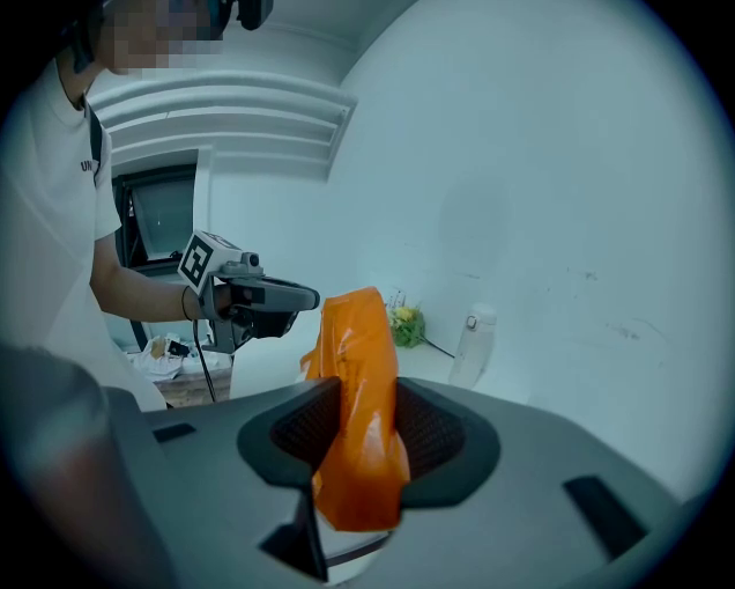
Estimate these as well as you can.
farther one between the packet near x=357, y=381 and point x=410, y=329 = point x=410, y=329
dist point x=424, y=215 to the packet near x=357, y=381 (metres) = 0.551
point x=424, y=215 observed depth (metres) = 0.517
